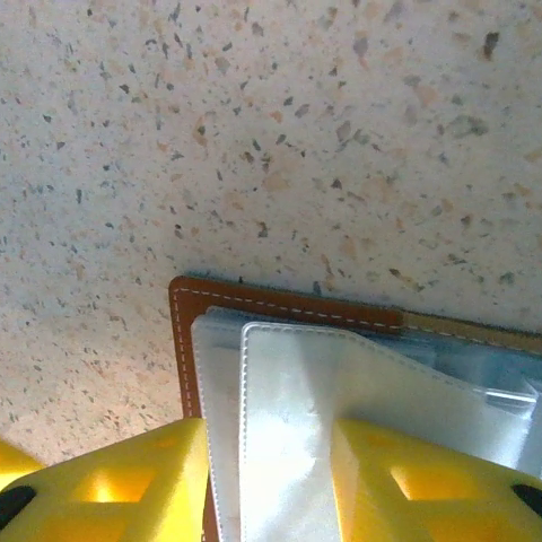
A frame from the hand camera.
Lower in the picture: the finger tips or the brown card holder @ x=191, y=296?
The finger tips are lower in the picture.
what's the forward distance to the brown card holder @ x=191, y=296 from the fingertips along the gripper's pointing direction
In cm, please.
Roughly 2.9 cm ahead of the tips.
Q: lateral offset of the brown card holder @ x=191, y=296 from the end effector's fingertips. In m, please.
Estimate: 0.019 m left.
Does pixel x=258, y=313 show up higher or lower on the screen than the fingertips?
Pixel x=258, y=313 is higher in the picture.
